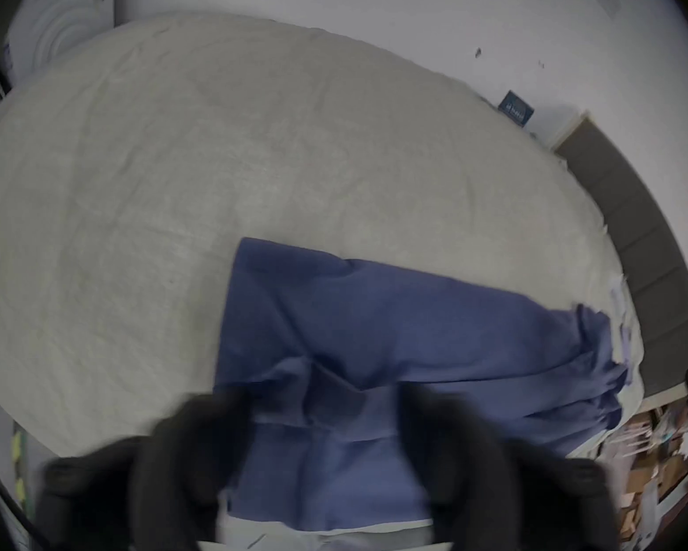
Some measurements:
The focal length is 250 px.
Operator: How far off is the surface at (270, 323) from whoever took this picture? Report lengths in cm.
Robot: about 13.6cm
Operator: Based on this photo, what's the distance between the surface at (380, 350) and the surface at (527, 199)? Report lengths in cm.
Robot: about 44.3cm
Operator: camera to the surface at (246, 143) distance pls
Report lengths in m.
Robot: about 0.210m
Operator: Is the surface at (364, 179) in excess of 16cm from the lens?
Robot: yes
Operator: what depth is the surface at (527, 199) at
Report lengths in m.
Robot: about 0.384m
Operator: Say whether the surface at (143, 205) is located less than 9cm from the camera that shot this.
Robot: no
